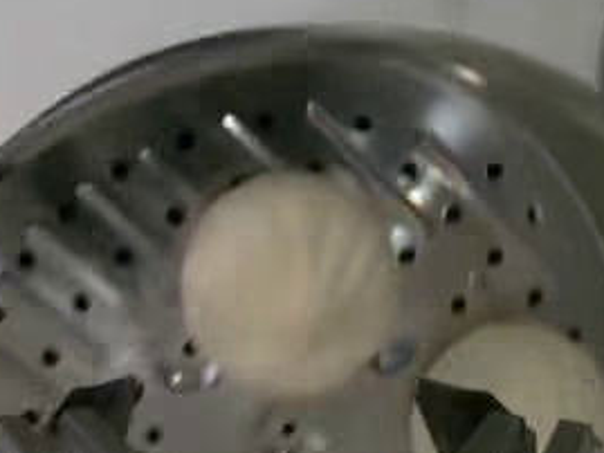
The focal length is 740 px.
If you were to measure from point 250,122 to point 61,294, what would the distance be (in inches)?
3.58

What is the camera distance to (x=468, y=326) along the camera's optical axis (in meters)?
0.293

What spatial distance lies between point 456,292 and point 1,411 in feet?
0.579

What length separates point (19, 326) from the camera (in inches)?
10.07

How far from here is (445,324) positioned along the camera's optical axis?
0.291m

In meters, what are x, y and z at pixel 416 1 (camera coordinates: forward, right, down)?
(0.403, 0.061, -0.122)

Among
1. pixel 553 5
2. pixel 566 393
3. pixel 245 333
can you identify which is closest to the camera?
pixel 245 333

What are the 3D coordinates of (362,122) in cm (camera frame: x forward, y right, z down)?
(26.7, 2.1, -3.8)

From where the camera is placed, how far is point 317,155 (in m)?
0.266

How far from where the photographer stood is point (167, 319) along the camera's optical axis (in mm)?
267

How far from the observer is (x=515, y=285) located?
29.4 cm

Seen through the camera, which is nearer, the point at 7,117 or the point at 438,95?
the point at 438,95

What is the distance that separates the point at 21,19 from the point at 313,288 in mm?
230

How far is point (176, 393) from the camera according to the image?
27.3 centimetres

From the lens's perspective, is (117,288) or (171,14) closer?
(117,288)

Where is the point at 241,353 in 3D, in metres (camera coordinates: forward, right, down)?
(0.240, -0.020, 0.041)

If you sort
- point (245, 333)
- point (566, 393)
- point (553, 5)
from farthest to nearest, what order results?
point (553, 5), point (566, 393), point (245, 333)

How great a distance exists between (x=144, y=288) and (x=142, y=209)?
29 millimetres

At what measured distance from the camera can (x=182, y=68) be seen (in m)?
0.191

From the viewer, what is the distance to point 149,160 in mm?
253

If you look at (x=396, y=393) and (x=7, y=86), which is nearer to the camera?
(x=396, y=393)

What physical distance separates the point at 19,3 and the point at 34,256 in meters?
0.172

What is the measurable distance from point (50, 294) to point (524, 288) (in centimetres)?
18.0
